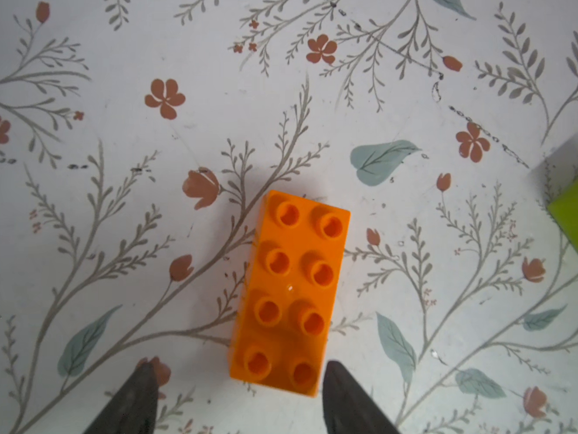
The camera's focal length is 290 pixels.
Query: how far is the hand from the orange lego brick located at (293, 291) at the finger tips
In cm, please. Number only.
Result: 3.0
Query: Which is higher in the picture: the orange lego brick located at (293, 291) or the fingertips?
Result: the orange lego brick located at (293, 291)
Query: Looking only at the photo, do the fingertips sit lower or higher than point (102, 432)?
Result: higher
